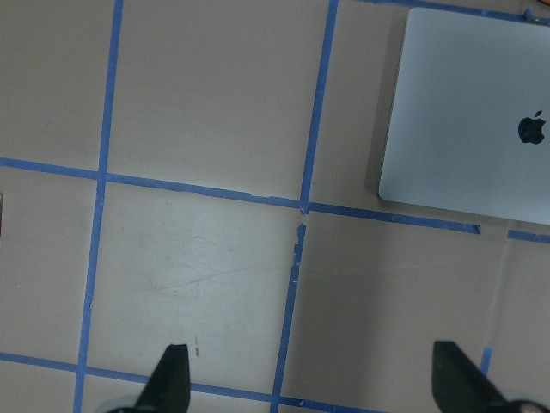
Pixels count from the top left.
- What's the 3D distance the notebook seen at 473,111 to point 293,275? No need to be exact. Reply in plain English.
- About 27 cm, straight-line.
- depth from camera for the notebook seen at 473,111
No need to be exact. Reply in plain English.
- I'd say 44 cm.
- Range to point 44,348? No need to be exact. Reply in plain English.
- Roughly 48 cm from the viewpoint.
- distance camera point 302,361
No need to be exact. Reply in plain English.
- The depth is 47 cm.
- Say the depth of point 509,353. No need to be exact. Reply in plain English.
- Maybe 47 cm.
- What distance separates point 435,47 from the camera? No need to be exact. Reply in plain English.
- Looks like 43 cm.
- Can you tell how far point 185,137 is from the camera? No need to be exact. Reply in plain English.
- About 45 cm.
- Depth of point 273,84 from the viewer? No need to be exact. Reply in plain English.
- Its depth is about 44 cm.
